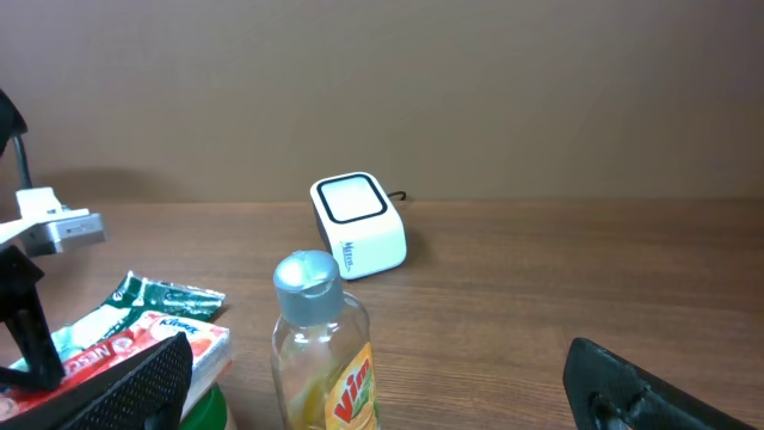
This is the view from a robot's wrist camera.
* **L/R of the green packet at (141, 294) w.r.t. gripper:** left
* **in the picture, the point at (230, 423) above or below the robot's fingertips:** below
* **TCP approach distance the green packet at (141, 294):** 290 millimeters
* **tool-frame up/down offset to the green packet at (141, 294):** down 197 millimeters
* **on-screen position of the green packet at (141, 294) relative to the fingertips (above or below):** above
